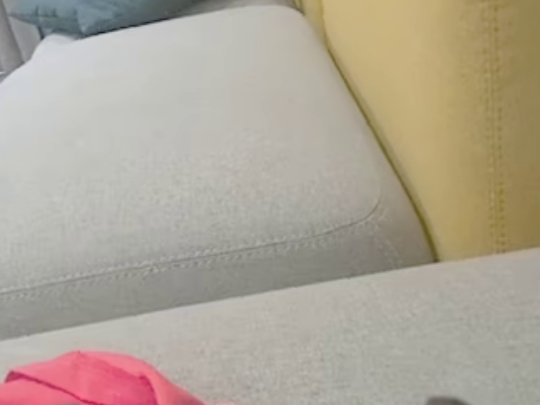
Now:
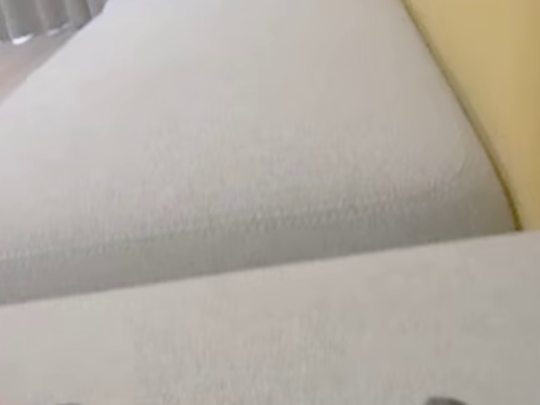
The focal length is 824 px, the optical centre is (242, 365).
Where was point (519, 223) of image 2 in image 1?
[435, 254]
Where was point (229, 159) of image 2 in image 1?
[150, 201]
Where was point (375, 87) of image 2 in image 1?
[293, 127]
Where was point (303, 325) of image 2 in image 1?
[213, 363]
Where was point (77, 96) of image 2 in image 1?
[1, 142]
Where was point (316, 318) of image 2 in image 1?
[226, 355]
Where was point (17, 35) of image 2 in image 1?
out of view
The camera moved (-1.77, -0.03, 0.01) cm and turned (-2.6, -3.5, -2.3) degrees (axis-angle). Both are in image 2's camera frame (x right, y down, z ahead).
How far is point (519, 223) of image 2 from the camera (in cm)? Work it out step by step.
Match in image 1: (435, 254)
Lens distortion: small
Corrected for the turn = (435, 254) rotated by (2.6, 3.5, 2.3) degrees = (496, 223)
Shift in x = 496 - 519 = -23 px
Pixels from centre = 496 - 242 = 254 px
Depth = (focal length * move right - pixels from centre * move ahead) / shift = (824 * (-1.77) - 254 * 0.01) / (-23) = (-1458.48 - 2.54) / (-23) = -1461.02 / (-23) = 63.5 cm
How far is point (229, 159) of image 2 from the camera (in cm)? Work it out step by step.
Match in image 1: (150, 201)
Lens distortion: small
Corrected for the turn = (150, 201) rotated by (2.6, 3.5, 2.3) degrees = (207, 160)
Shift in x = 207 - 229 = -22 px
Pixels from centre = 207 - 242 = -35 px
Depth = (focal length * move right - pixels from centre * move ahead) / shift = (824 * (-1.77) - (-35) * 0.01) / (-22) = (-1458.48 - (-0.35)) / (-22) = -1458.13 / (-22) = 66.3 cm
